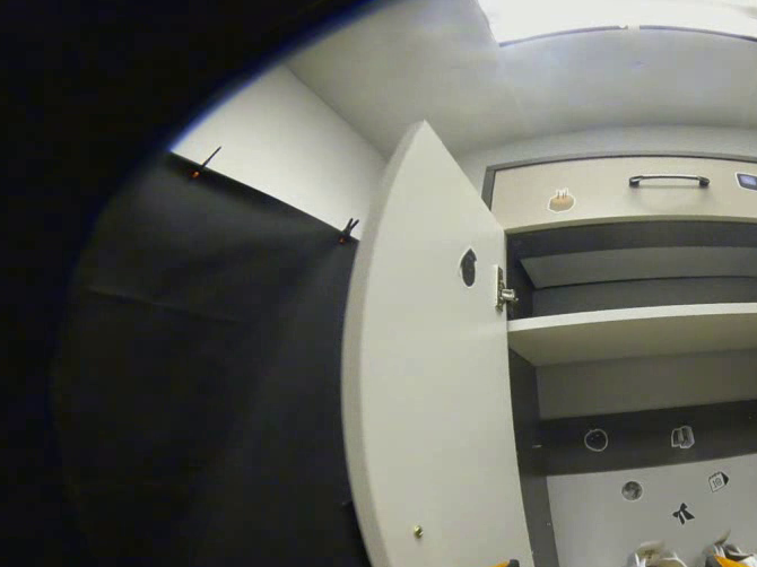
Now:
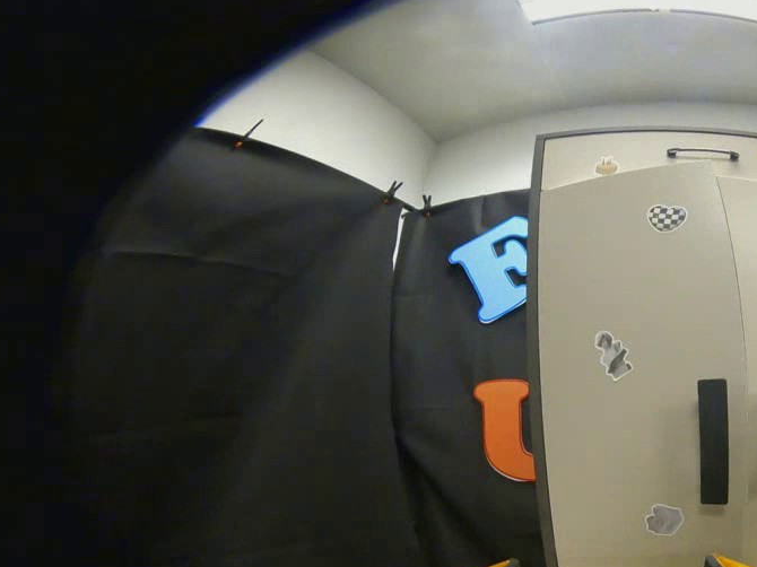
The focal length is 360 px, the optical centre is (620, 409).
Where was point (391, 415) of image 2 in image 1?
hidden
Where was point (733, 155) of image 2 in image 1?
[703, 181]
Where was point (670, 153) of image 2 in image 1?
[633, 181]
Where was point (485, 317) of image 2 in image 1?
hidden
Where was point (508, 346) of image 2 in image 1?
hidden
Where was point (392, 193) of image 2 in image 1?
[348, 232]
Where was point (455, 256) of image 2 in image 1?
hidden
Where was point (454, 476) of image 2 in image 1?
hidden
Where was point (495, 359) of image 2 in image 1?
hidden
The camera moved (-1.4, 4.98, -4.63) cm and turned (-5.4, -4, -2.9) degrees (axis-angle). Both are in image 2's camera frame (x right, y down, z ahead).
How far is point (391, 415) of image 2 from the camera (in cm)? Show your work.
Same point in image 1: hidden, so can't triangulate
Depth by eye ≈ 81.0 cm
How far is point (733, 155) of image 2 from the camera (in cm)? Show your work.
Same point in image 1: (703, 181)
Lens distortion: too large to triangulate
Depth by eye ≈ 39.6 cm
